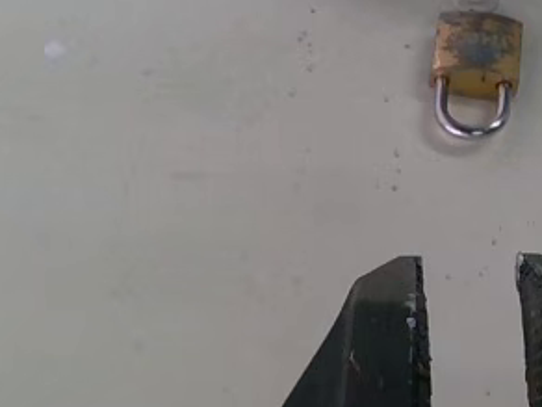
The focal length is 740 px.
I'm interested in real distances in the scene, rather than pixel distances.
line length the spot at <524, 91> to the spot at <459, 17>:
2.6cm
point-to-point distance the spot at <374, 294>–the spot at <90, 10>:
16.6cm
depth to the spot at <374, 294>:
8.0cm
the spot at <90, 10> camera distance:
22.0cm
